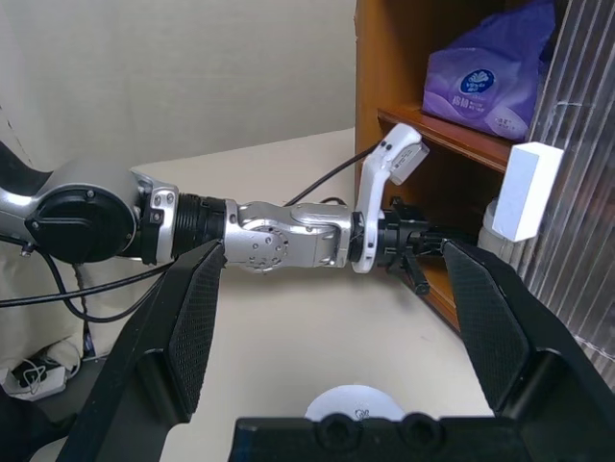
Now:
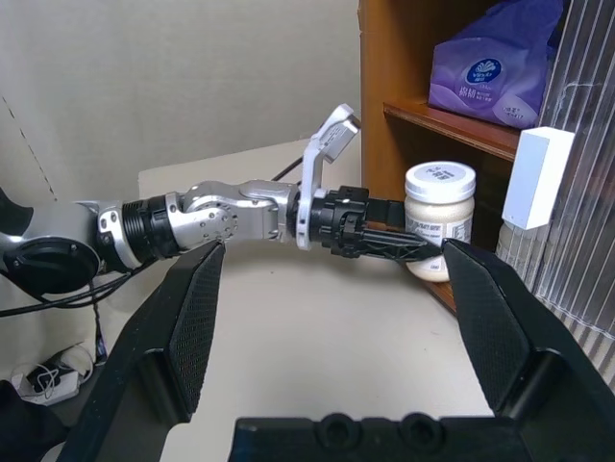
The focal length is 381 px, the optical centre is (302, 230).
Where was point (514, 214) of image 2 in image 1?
[504, 226]
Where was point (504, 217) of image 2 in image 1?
[492, 226]
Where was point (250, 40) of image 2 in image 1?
[245, 37]
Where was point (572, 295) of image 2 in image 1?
[556, 307]
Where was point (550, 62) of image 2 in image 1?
[541, 76]
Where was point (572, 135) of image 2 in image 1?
[561, 152]
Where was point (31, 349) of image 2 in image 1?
[17, 344]
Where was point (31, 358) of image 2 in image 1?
[16, 353]
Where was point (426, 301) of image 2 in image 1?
[418, 309]
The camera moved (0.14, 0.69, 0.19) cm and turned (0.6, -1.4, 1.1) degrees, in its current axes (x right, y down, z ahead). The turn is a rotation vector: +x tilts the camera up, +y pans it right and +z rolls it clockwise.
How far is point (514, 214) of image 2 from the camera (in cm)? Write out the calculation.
Match in image 1: (504, 226)
Lens distortion: small
Without the rotation = (504, 226) rotated by (-0.6, 1.4, -1.1) degrees = (516, 226)
Disparity in y = 226 - 214 = 12 px
Pixels from centre = 226 - 230 = -4 px
Depth = (focal length * move down - pixels from centre * move ahead) / disparity = (381 * 0.69 - (-4) * 0.19) / 12 = (262.89 - (-0.76)) / 12 = 263.65 / 12 = 22.0 cm
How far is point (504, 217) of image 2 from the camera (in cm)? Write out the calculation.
Match in image 1: (492, 226)
Lens distortion: small
Without the rotation = (492, 226) rotated by (-0.6, 1.4, -1.1) degrees = (504, 226)
Disparity in y = 226 - 217 = 9 px, too small to triangulate
Estimated depth ≈ 22.1 cm
